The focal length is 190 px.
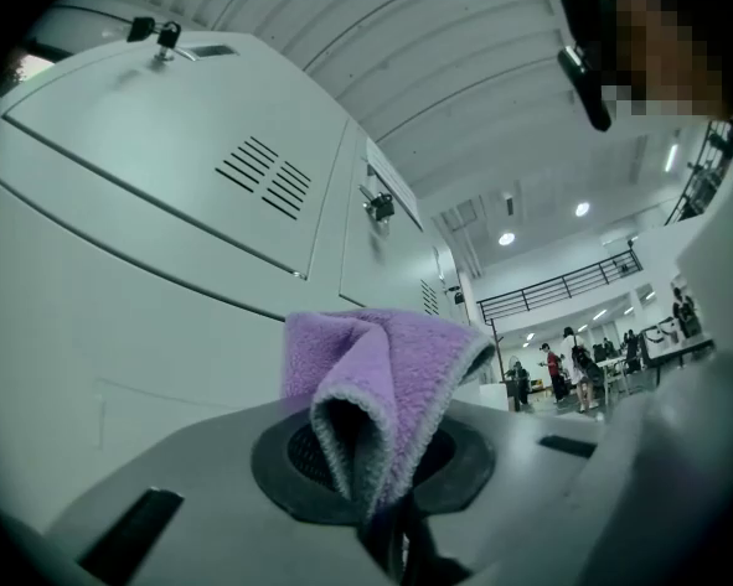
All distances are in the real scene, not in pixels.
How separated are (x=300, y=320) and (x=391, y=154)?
5.242ft

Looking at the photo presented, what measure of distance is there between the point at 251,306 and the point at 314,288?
0.045 metres

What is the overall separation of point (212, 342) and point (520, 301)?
6.301m

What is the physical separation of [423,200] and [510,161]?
2.372 feet

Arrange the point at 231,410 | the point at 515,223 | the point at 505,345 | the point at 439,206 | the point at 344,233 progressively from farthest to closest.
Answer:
the point at 505,345 → the point at 515,223 → the point at 439,206 → the point at 344,233 → the point at 231,410

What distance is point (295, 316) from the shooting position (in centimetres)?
10.2

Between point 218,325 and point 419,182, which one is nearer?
point 218,325

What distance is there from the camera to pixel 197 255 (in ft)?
0.222

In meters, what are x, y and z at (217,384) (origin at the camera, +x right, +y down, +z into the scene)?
(-0.061, 0.038, 0.060)

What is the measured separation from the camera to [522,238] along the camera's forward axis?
413.1 centimetres

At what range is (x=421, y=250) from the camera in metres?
0.359

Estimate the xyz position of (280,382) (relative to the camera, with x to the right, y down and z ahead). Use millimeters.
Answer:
(-50, 52, 96)

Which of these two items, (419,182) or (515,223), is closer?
(419,182)

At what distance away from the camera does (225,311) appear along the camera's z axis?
0.073m

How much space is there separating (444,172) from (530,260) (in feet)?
16.789

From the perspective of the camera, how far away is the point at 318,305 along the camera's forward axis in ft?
0.390

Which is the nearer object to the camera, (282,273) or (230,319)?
(230,319)

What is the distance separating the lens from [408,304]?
23.2 centimetres

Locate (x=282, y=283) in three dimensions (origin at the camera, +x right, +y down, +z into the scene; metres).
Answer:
(-0.048, -0.006, 0.102)

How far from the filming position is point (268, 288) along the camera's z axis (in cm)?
9.4

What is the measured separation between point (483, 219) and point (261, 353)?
16.722 feet

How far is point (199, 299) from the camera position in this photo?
0.211 ft

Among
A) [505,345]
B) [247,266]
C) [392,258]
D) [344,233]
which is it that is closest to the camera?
[247,266]
